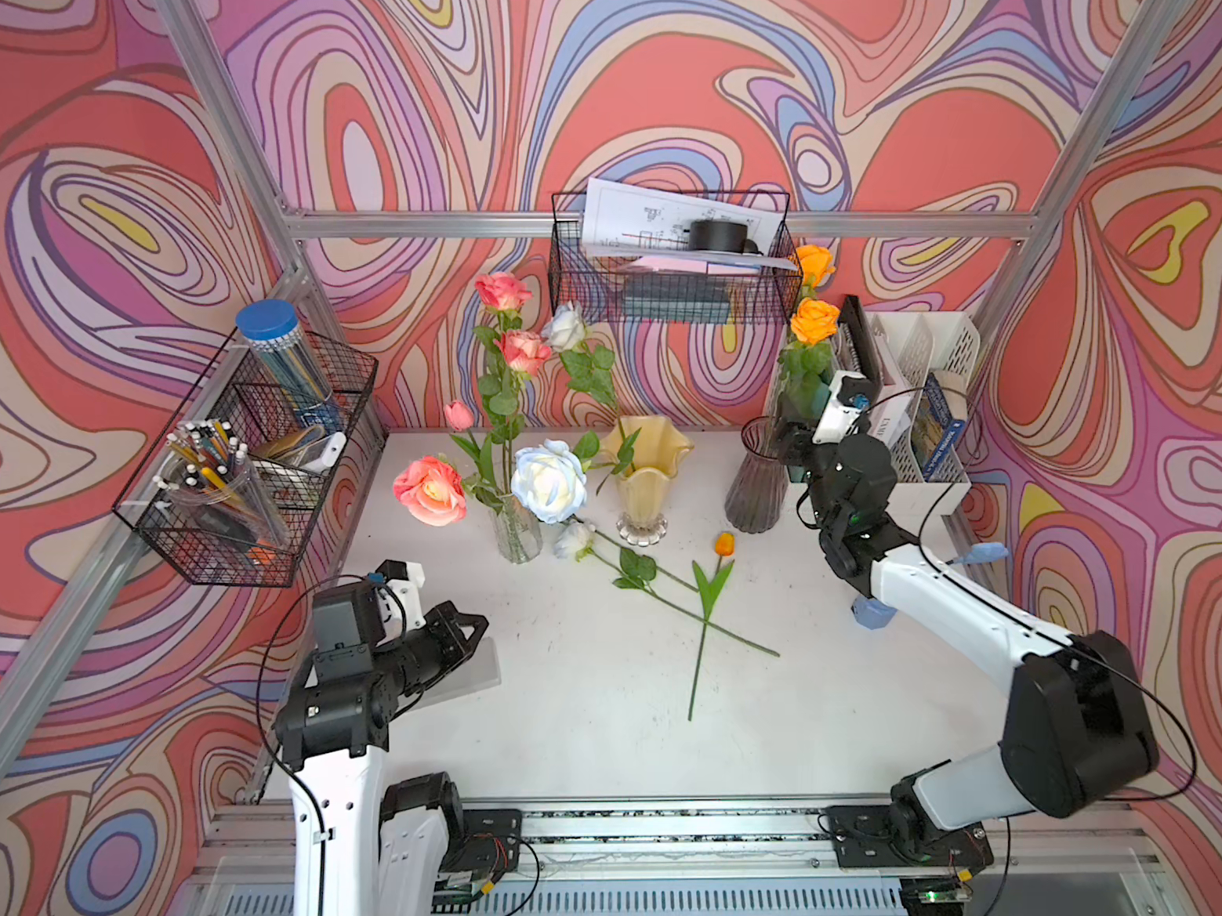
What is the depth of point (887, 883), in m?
0.722
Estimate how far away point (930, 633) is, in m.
0.558
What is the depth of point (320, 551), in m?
1.043
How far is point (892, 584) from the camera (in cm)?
59.0
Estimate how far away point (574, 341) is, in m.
0.803
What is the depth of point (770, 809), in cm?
78.5
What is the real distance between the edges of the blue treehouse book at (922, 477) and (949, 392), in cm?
16.1
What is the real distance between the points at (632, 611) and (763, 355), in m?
0.558
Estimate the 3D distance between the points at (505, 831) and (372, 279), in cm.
89.4
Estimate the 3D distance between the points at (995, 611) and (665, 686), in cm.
50.4
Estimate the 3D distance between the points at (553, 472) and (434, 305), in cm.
60.9
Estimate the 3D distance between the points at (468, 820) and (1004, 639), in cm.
67.5
